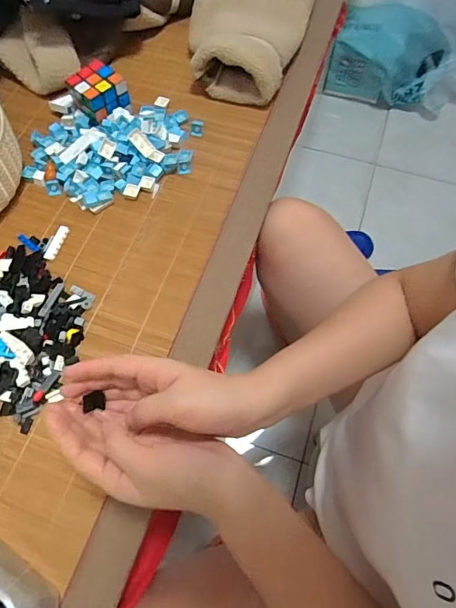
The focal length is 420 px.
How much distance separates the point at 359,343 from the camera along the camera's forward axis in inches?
14.79

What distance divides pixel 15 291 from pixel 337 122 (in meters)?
1.09

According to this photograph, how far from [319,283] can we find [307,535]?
306 millimetres

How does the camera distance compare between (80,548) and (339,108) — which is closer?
(80,548)

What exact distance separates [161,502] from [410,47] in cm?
132.5

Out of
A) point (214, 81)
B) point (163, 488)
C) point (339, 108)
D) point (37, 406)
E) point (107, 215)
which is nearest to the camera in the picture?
point (163, 488)

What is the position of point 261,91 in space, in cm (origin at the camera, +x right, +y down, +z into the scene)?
(4.7, -30.2, 58.9)

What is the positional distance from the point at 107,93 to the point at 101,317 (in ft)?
1.01

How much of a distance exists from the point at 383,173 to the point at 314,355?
1.00m

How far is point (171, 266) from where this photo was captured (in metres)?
0.51

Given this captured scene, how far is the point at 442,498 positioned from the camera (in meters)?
0.27

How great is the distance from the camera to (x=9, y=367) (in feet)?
1.45

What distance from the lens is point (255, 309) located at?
3.120 ft

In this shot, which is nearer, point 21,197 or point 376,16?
point 21,197

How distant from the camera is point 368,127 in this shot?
1.25m

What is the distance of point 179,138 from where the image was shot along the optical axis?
577mm

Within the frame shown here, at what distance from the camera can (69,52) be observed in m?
0.60

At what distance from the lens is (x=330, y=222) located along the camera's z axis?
22.32 inches

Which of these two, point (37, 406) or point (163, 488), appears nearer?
point (163, 488)

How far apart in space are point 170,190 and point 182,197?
0.065 feet

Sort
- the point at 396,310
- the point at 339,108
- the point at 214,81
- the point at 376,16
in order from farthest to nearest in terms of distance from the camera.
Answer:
the point at 339,108 → the point at 376,16 → the point at 214,81 → the point at 396,310

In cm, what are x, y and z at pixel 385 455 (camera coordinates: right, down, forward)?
(12.3, 11.8, 33.8)

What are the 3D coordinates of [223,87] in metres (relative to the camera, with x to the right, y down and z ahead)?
(-0.006, -0.319, 0.608)
